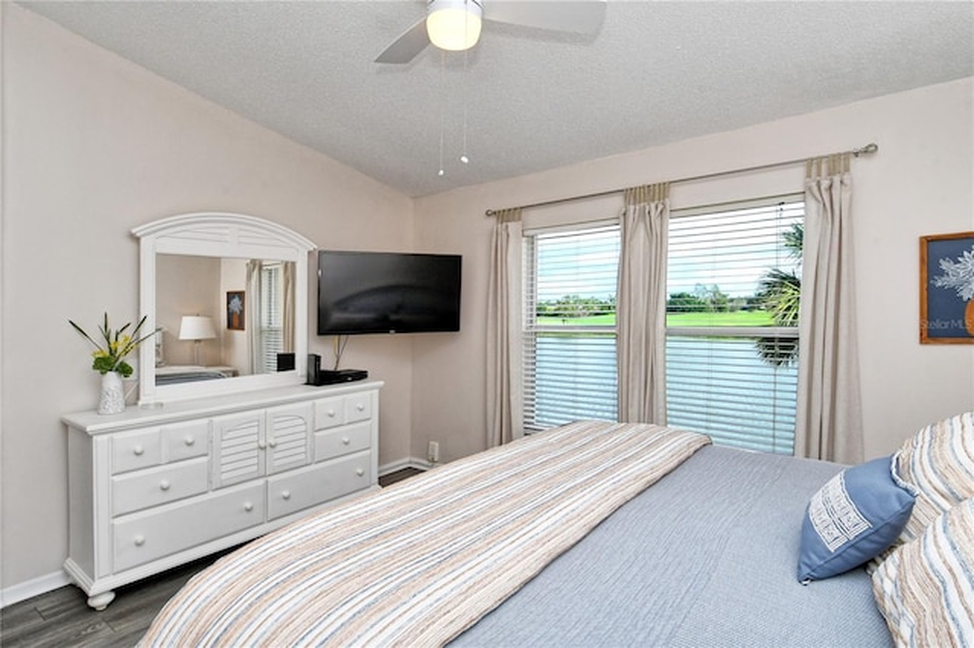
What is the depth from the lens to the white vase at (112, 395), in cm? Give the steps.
Opposite edges: (112, 371), (110, 414)
Actual size across the view ≈ 21.4 cm
Size in pixels = √((112 - 110)² + (414 - 371)²) = 43 px
Focal length ≈ 520 px
Depth = focal length × actual size / size in pixels = 520 × 21.4 / 43 = 258.8 cm
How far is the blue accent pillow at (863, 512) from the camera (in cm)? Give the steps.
Opposite edges: (796, 566), (915, 495)
Actual size across the view ≈ 31.4 cm
Size in pixels = √((915 - 796)² + (566 - 495)²) = 139 px
Depth = focal length × actual size / size in pixels = 520 × 31.4 / 139 = 117.5 cm
